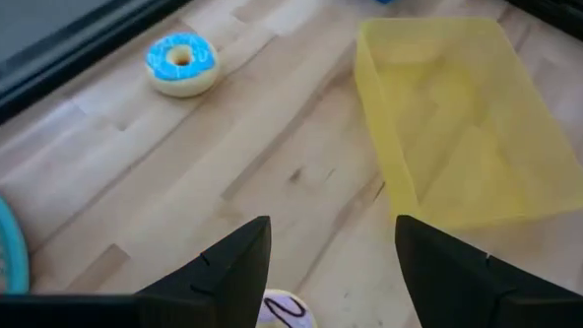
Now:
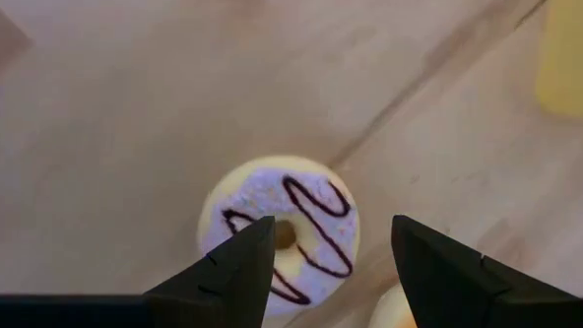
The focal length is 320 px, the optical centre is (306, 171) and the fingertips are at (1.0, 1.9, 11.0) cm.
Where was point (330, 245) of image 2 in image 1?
out of view
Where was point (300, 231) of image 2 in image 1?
out of view
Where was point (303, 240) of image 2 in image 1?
out of view
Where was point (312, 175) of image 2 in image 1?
[281, 295]
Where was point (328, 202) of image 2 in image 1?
[292, 309]
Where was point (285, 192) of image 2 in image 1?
[266, 307]
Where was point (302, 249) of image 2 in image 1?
out of view
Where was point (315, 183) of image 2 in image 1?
[283, 299]
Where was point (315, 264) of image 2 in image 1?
out of view
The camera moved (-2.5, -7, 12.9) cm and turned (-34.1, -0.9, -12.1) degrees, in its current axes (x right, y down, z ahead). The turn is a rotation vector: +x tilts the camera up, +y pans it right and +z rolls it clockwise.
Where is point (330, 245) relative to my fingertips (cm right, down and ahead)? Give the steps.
Match in image 1: out of view, so can't triangulate
Depth ≈ 15.2 cm
Right of the camera = (x - centre x) · depth / focal length = (330 - 306) · 15.2 / 320 = 1.1 cm
Down from the camera = (y - centre y) · depth / focal length = (245 - 171) · 15.2 / 320 = 3.5 cm
From the fingertips = (right, down, depth) - fingertips = (1.1, 3.5, 15.2) - (1.0, 1.9, 11.0) = (0.1, 1.6, 4.2) cm
Would the fingertips close on that exact spot? no
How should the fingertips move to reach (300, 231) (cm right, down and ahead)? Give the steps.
Match in image 1: out of view, so can't triangulate
Depth ≈ 15.0 cm
Right of the camera = (x - centre x) · depth / focal length = (300 - 306) · 15.0 / 320 = -0.3 cm
Down from the camera = (y - centre y) · depth / focal length = (231 - 171) · 15.0 / 320 = 2.8 cm
From the fingertips = (right, down, depth) - fingertips = (-0.3, 2.8, 15.0) - (1.0, 1.9, 11.0) = (-1.3, 0.9, 4.0) cm
Would the fingertips close on that exact spot? no
